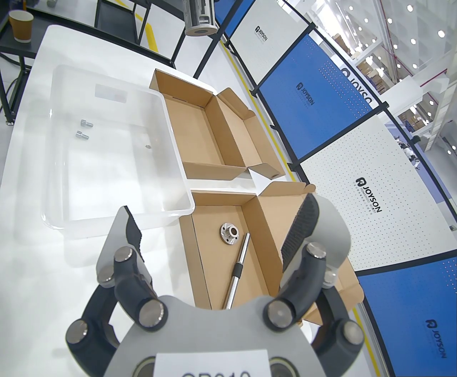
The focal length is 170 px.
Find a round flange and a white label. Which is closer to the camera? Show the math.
Round flange: at (229, 232), depth ≈ 41.2 cm
White label: at (240, 363), depth ≈ 4.7 cm
Depths: 4.7 < 41.2
Closer: white label
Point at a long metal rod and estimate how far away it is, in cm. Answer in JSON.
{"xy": [238, 266], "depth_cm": 37.6}
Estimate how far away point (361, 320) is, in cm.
155.8
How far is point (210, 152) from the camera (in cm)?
55.0
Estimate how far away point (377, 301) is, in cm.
152.0
